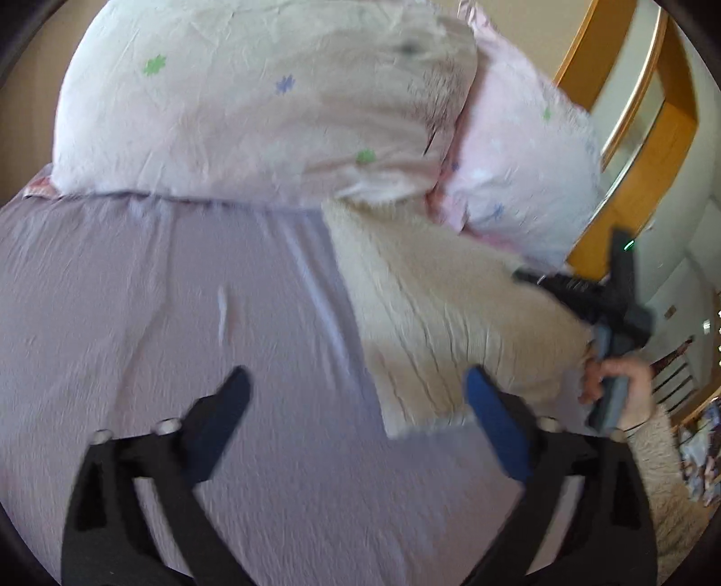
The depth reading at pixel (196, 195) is 226 millimeters.
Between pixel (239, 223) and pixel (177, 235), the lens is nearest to pixel (177, 235).
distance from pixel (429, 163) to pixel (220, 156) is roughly 238 millimeters
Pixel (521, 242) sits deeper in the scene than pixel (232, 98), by 239 millimeters.
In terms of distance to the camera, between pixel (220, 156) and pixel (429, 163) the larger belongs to pixel (429, 163).
